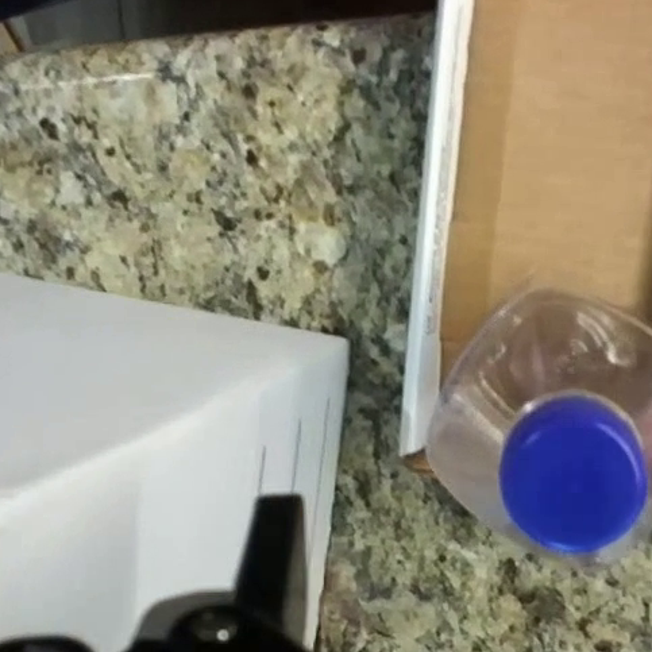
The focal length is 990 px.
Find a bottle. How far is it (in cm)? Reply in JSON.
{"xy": [571, 420], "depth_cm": 20.0}
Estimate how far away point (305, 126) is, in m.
0.371
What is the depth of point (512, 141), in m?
0.359
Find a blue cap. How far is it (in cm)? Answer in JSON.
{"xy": [571, 474], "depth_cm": 19.9}
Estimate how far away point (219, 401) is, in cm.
23.7
